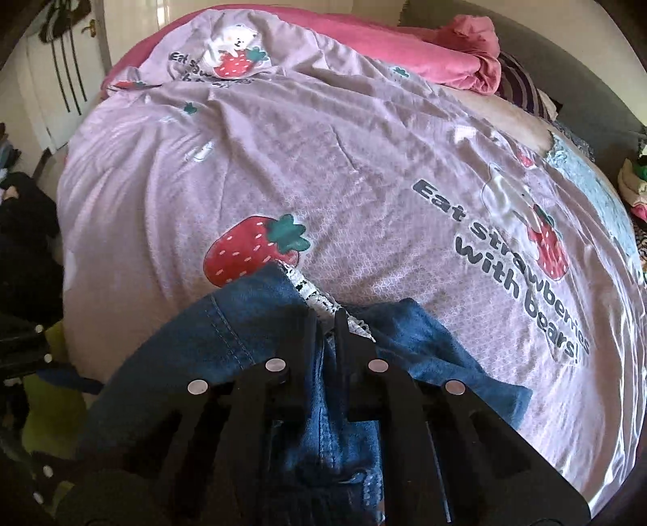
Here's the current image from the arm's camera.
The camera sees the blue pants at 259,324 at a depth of 11.0 centimeters.
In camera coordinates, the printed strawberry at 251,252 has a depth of 16.0 centimeters.
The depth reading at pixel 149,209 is 16.9 centimeters.
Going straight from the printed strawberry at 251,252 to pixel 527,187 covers 34.1 centimeters.
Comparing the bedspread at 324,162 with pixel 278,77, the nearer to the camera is the bedspread at 324,162.
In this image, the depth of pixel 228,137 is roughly 23.5 centimeters.
